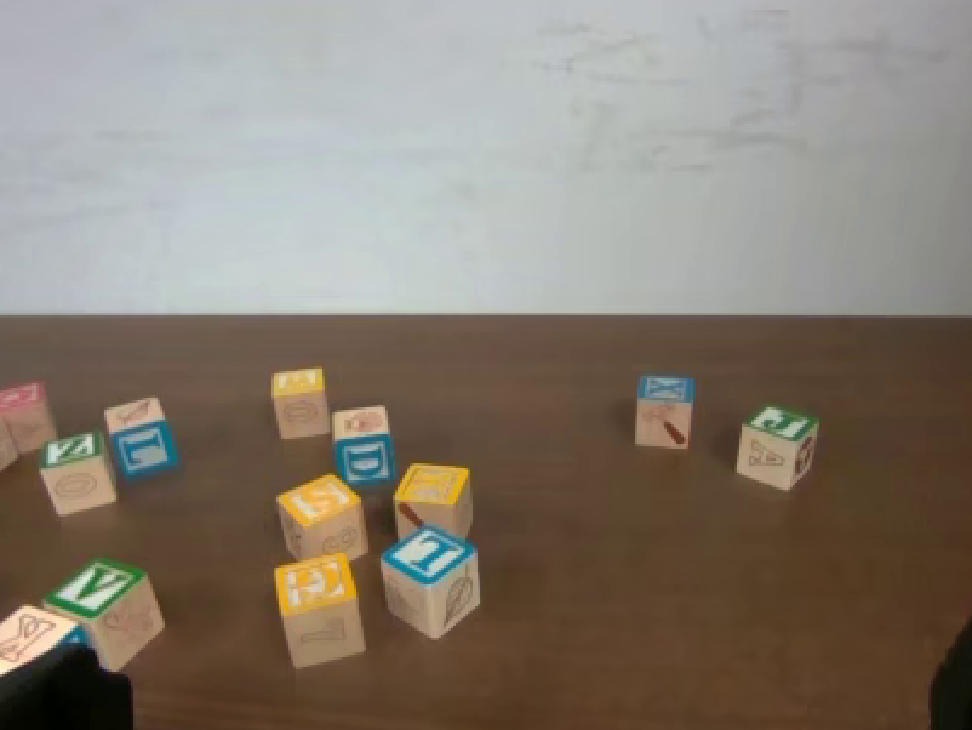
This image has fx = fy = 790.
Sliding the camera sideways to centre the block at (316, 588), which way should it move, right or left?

left

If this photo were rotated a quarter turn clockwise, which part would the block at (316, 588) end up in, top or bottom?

top

